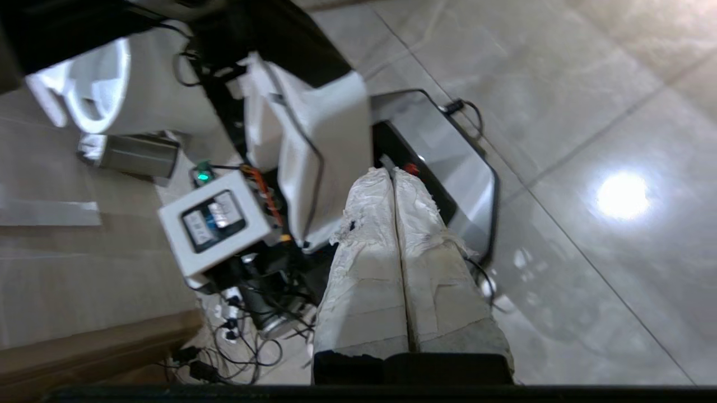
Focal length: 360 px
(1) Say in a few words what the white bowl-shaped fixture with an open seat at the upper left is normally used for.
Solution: Using the bathroom
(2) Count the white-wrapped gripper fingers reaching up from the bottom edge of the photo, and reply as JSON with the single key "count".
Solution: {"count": 2}
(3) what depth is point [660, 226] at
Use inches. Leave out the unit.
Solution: 26.2
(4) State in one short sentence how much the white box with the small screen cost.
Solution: The photo doesn't show what the white box with the screen cost, so I can't tell.
